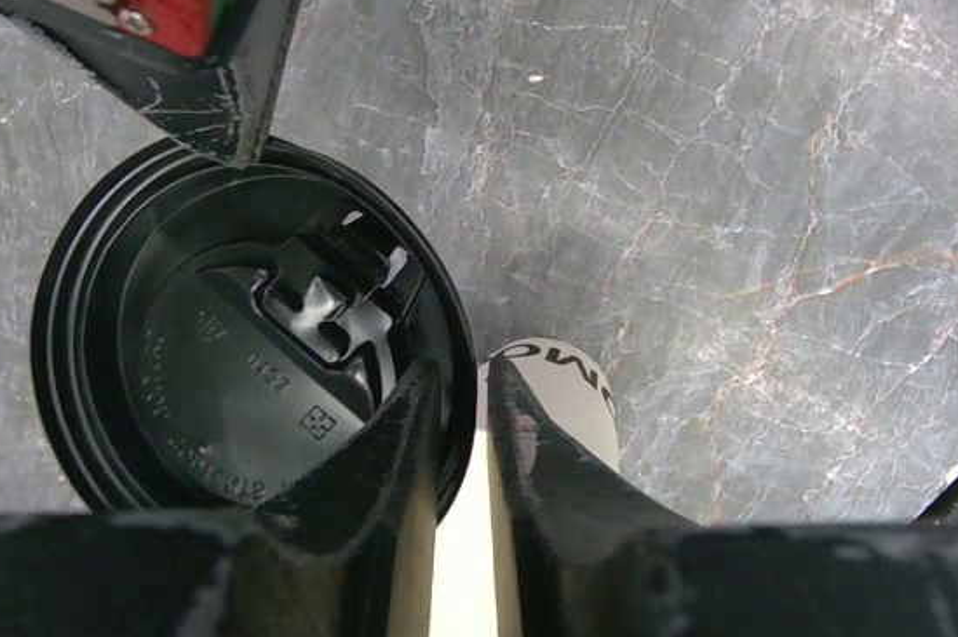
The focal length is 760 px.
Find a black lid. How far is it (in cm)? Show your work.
Location: (246, 300)
Edges: (34, 323), (467, 328)
Size in the image = sqrt((467 - 34)^2 + (328 - 323)^2) = 433 px
Real size ≈ 8.9 cm
Depth = focal length * real size / size in the image = 760 * 8.9 / 433 = 15.6 cm
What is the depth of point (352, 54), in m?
0.308
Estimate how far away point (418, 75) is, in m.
0.304
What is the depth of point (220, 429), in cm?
16.3
